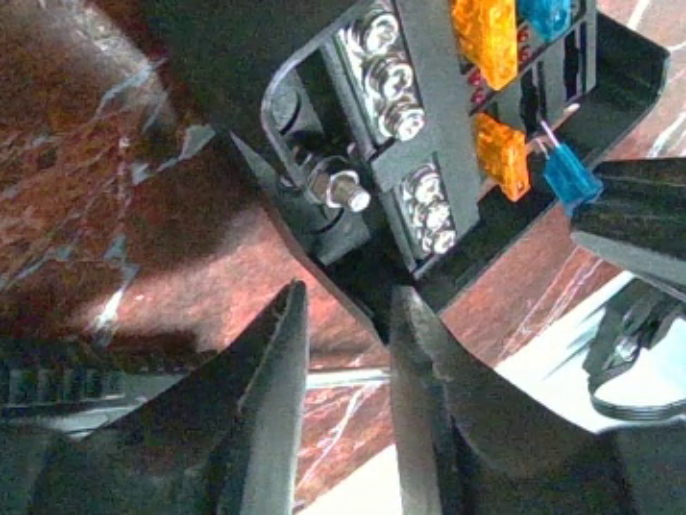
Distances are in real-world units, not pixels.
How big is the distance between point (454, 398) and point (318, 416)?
0.142 m

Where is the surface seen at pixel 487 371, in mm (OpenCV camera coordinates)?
(19, 15, 100)

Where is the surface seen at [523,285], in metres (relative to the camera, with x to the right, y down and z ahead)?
(0.066, 0.010, 0.273)

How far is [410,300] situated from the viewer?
0.134 metres

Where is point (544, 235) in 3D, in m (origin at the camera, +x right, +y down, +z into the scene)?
(0.069, -0.008, 0.258)

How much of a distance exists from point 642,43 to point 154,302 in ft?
0.381

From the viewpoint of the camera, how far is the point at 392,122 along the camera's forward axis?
11.8 cm

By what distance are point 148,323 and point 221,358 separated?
0.051 metres

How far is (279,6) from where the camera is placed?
0.091 metres

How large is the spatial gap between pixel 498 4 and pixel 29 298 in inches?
3.50

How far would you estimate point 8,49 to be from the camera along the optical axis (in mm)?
98

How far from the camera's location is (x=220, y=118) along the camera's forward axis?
11.1 cm

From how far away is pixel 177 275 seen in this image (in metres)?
0.148

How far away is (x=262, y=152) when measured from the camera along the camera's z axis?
3.94 inches

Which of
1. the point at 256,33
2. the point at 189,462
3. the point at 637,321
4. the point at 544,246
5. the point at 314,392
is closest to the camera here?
the point at 189,462

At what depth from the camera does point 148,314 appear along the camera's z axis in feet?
0.490

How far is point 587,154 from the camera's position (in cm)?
16.5

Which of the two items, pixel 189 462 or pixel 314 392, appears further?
pixel 314 392

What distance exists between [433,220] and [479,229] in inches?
0.81

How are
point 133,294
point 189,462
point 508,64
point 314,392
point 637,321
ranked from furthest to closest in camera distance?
point 637,321 → point 314,392 → point 133,294 → point 508,64 → point 189,462

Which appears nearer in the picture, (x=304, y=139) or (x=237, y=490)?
(x=237, y=490)

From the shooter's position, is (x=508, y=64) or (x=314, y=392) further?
(x=314, y=392)
